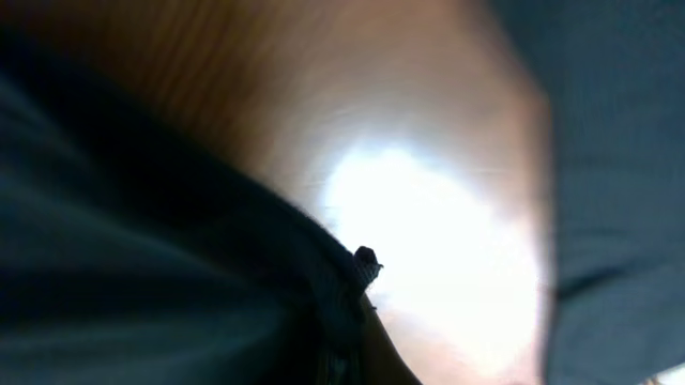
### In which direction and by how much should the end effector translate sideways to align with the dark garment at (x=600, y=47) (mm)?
114 millimetres to the right to line up with the dark garment at (x=600, y=47).

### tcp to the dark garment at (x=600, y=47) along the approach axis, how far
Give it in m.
I'd say 0.092 metres.

